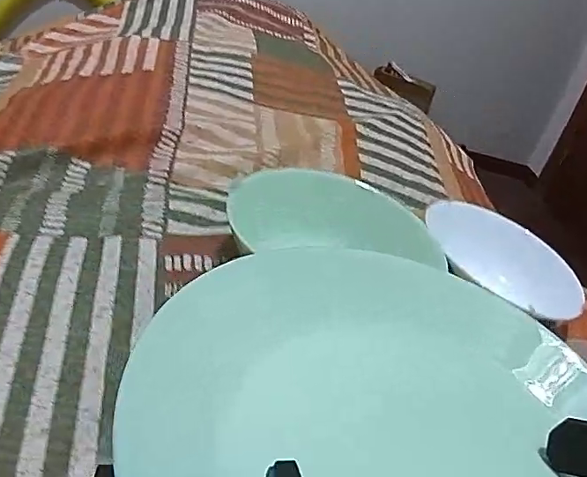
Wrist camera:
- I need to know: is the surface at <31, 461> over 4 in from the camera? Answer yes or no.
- Yes.
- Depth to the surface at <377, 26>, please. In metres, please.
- About 1.822 m.
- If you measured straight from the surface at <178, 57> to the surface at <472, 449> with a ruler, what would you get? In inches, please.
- About 23.0 in.
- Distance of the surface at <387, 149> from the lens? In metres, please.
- About 0.628 m.
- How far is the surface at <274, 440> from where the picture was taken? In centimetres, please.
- About 13.3 cm.
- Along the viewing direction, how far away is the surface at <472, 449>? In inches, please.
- About 6.3 in.
